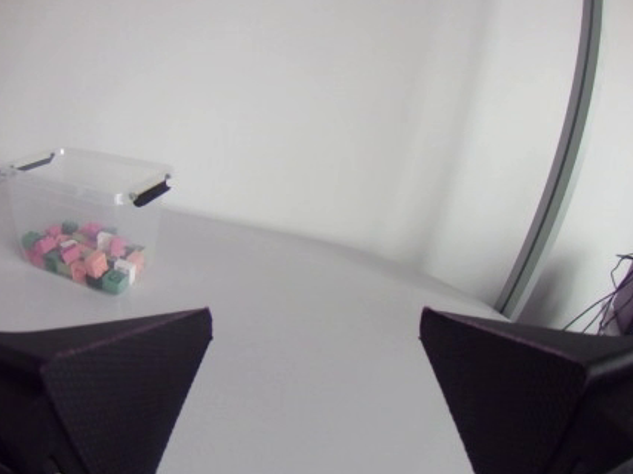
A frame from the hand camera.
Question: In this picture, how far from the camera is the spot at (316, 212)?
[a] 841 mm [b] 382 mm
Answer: a

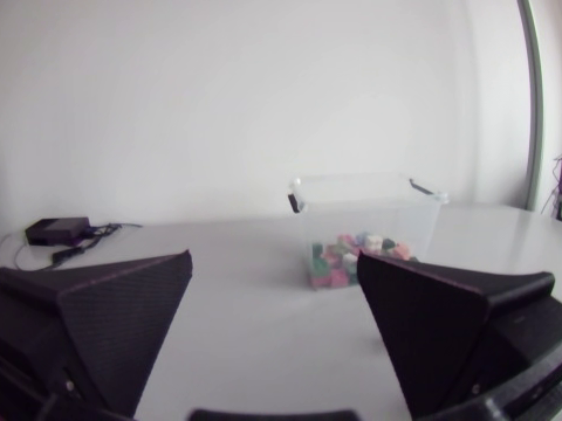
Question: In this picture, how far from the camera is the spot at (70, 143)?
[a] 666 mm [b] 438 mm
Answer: a

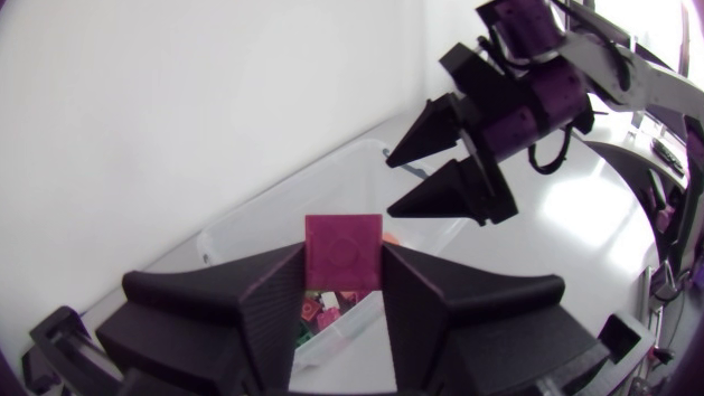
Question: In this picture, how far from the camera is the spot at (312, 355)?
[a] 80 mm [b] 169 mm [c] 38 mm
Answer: b

